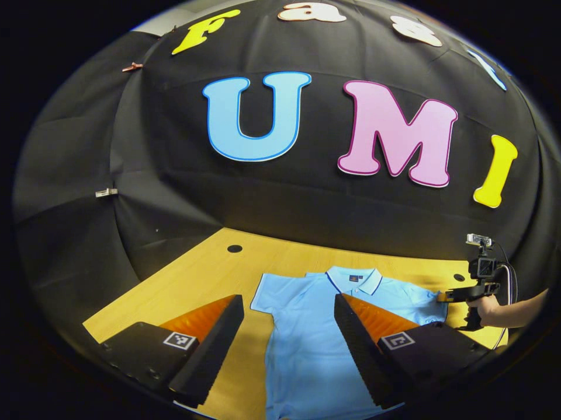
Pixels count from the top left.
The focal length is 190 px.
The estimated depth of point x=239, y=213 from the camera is 65.2 cm.
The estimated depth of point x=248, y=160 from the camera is 51.9 cm.
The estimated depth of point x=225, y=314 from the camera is 11.0 cm.
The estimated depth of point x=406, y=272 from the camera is 48.1 cm.
